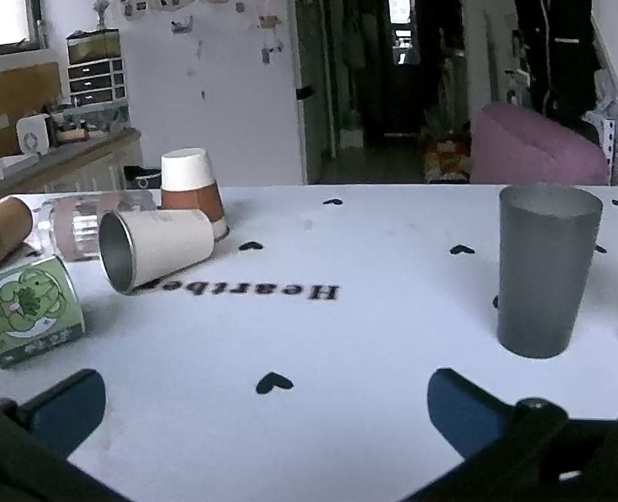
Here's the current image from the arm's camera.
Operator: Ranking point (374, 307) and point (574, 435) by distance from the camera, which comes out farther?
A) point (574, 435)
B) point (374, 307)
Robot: B
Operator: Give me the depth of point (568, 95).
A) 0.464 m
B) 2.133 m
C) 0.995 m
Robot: C
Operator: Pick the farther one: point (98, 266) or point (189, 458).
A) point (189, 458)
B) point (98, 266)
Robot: B
